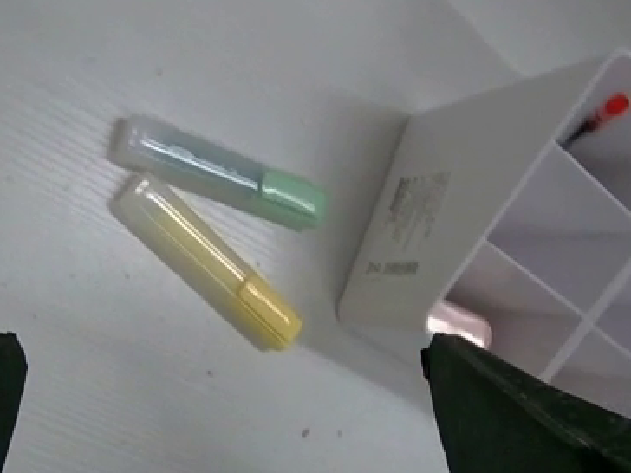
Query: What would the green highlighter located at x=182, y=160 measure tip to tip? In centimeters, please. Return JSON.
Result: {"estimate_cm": 11.6}
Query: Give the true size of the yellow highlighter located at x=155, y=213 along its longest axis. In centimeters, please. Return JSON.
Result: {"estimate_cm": 11.4}
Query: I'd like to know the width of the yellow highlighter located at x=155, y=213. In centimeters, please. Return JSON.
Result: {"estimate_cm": 2.7}
